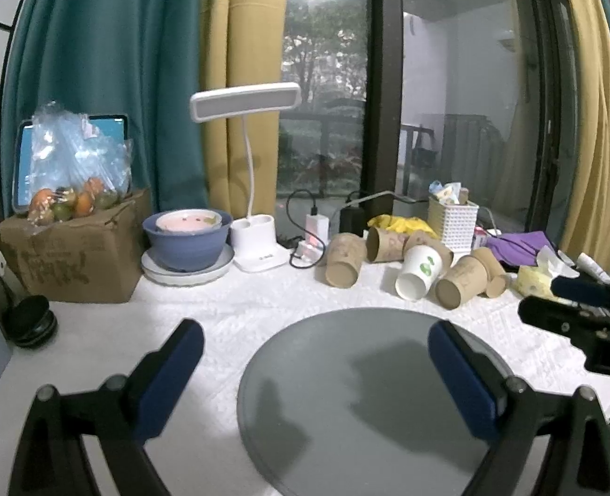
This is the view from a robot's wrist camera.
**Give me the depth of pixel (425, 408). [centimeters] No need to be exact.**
24 cm

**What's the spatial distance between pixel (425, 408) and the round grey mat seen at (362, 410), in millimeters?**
65 mm

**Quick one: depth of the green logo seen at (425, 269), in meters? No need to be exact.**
0.42 m

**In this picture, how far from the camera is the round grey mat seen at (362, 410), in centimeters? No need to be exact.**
24 cm

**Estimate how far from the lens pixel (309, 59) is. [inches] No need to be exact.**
23 in

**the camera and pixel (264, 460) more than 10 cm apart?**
yes

